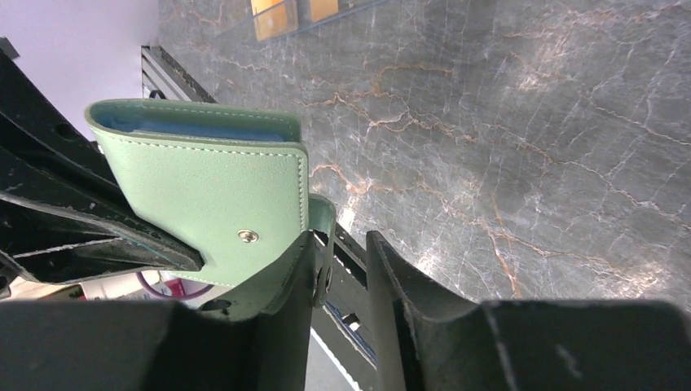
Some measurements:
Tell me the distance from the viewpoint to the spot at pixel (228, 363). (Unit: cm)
Around 4.8 cm.
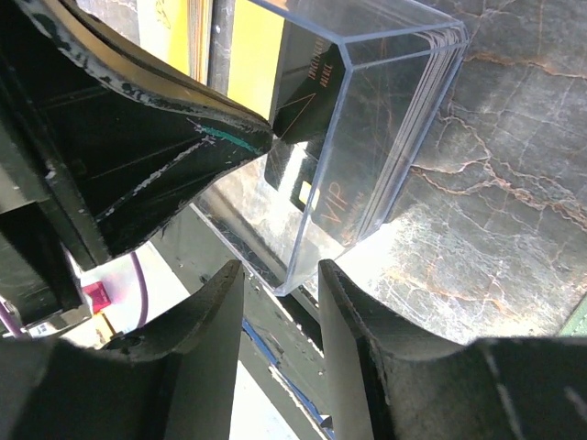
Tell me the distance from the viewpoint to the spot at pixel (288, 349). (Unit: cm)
Around 29.0 cm.
